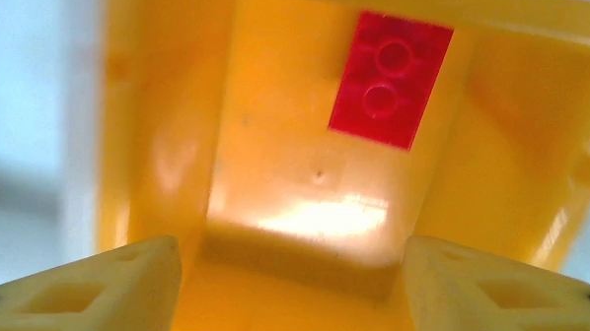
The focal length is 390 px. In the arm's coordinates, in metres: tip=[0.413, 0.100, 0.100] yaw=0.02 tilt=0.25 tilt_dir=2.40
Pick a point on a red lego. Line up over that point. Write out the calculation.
Red lego: at (398, 54)
Spot straight below the gripper: (324, 137)
Offset right in the picture: about 0.027 m
Offset up in the picture: about 0.041 m
Picture right, in the arm's axes = (cos(yaw), sin(yaw)) = (cos(0.02), sin(0.02)) = (1.000, 0.020)
Picture up, in the arm's axes = (-sin(yaw), cos(yaw)) = (-0.020, 1.000)
Move = offset right * picture right + offset up * picture up = 0.027 * (1.000, 0.020) + 0.041 * (-0.020, 1.000) = (0.026, 0.042) m
Goal = tip + move = (0.413, 0.100) + (0.026, 0.042) = (0.439, 0.142) m
Distance to move = sqrt(0.026^2 + 0.042^2) = 0.049 m
Already lined up (within 0.02 m)? 0.049 >= 0.02, so no
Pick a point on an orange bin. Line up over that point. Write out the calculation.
Orange bin: at (292, 215)
Spot straight below the gripper: (324, 137)
Offset right in the picture: about -0.014 m
Offset up in the picture: about -0.041 m
Picture right, in the arm's axes = (cos(yaw), sin(yaw)) = (cos(0.02), sin(0.02)) = (1.000, 0.020)
Picture up, in the arm's axes = (-sin(yaw), cos(yaw)) = (-0.020, 1.000)
Move = offset right * picture right + offset up * picture up = -0.014 * (1.000, 0.020) + (-0.041) * (-0.020, 1.000) = (-0.013, -0.041) m
Goal = tip + move = (0.413, 0.100) + (-0.013, -0.041) = (0.400, 0.059) m
Distance to move = sqrt((-0.013)^2 + (-0.041)^2) = 0.043 m
Already lined up (within 0.02 m)? 0.043 >= 0.02, so no
